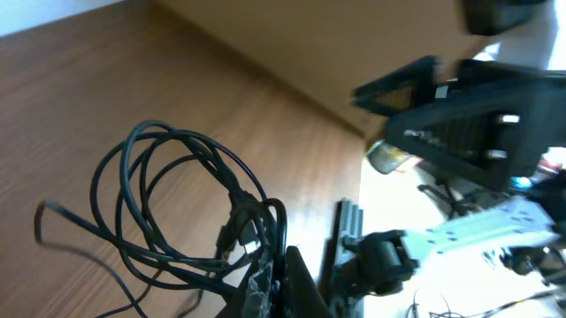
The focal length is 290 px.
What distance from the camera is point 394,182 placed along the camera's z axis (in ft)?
8.225

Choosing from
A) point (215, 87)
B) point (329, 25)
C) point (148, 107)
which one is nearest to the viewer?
point (148, 107)

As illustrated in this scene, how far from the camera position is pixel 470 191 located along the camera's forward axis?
2807 millimetres

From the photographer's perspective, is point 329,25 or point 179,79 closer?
point 179,79

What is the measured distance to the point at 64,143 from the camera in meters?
0.455

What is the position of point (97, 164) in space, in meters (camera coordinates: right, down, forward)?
(-0.299, 0.008, 0.460)

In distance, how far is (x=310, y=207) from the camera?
0.631 m

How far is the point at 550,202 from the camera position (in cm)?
39.1

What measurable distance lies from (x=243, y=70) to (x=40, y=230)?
0.619 m

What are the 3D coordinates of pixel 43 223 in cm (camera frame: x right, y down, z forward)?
(-31.9, 8.5, 37.8)

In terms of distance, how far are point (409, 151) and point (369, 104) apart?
98 mm

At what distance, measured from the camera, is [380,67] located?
805 mm

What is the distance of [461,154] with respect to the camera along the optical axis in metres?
0.171

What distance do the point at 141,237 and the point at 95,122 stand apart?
0.764 feet

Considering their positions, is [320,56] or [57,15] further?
[320,56]

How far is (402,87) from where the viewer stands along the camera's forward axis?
0.251m

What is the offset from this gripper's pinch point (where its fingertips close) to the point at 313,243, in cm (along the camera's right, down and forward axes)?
(6.1, 13.4, 48.0)

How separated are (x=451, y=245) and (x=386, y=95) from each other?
282 millimetres

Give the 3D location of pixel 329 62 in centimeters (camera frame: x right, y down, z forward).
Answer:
(13.4, -28.4, 83.8)

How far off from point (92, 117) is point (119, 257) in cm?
26.4

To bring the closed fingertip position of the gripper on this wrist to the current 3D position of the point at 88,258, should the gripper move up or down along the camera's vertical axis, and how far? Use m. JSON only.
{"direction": "down", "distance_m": 0.098}

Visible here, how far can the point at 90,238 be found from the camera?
0.393m

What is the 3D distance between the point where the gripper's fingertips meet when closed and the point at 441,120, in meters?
0.129

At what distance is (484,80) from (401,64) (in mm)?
666

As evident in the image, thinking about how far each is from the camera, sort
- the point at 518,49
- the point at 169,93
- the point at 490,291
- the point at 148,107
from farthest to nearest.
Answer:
the point at 490,291 → the point at 169,93 → the point at 148,107 → the point at 518,49

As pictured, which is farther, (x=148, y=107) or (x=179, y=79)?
(x=179, y=79)

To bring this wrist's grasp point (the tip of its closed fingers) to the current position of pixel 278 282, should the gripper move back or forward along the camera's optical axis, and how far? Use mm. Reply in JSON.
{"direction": "back", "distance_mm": 23}
